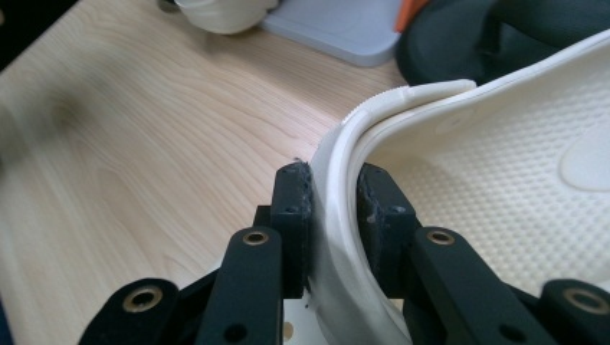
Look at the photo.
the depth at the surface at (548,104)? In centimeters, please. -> Approximately 14.2 cm.
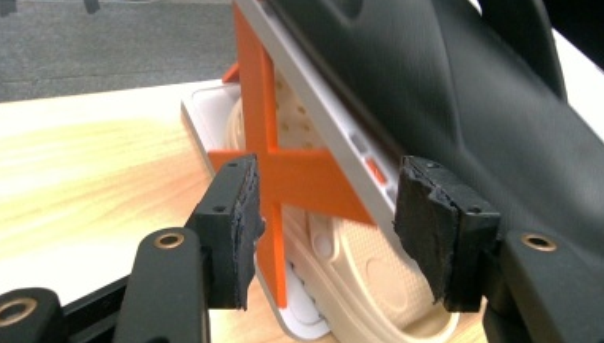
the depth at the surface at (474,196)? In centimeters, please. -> Approximately 8.2 cm.
